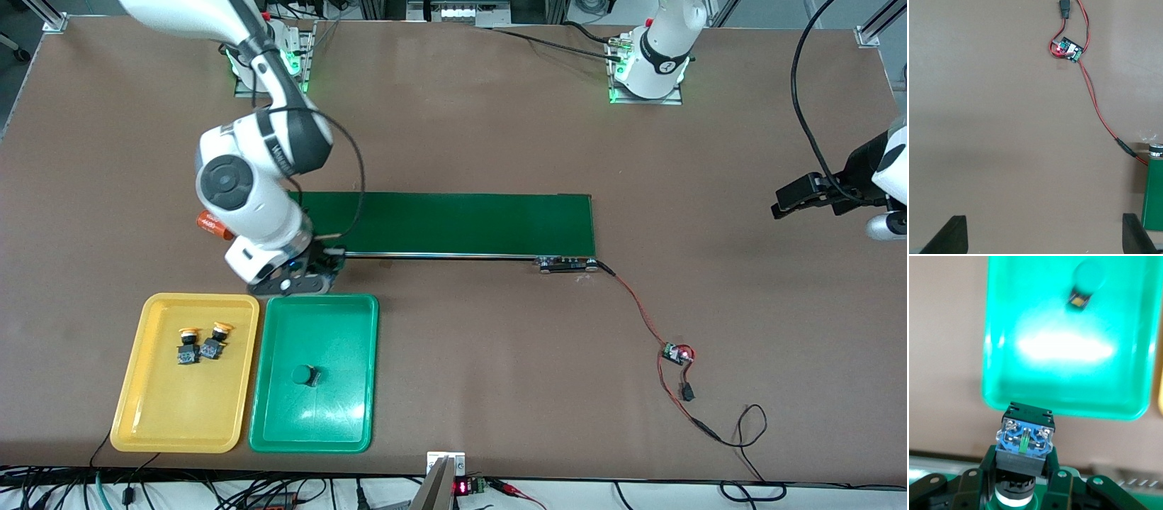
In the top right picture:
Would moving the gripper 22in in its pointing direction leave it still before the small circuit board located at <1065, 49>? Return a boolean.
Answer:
false
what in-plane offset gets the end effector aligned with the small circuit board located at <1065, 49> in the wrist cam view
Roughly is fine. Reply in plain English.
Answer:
To center the small circuit board located at <1065, 49> on the tool axis, the gripper moves 1in right and 7in up.
